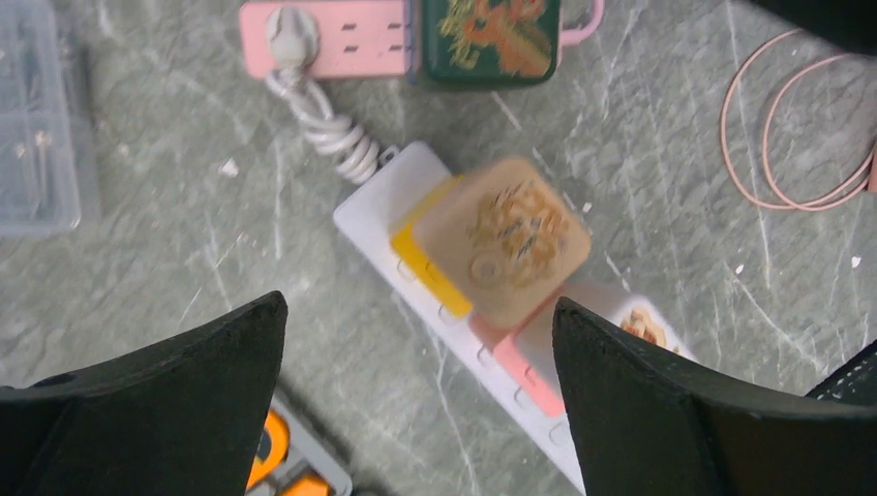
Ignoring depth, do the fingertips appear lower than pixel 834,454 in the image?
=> No.
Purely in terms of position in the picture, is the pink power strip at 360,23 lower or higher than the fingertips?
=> Higher.
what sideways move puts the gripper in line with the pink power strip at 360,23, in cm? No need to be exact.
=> 4 cm to the left.
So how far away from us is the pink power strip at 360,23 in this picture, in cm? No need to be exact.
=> ~28 cm.
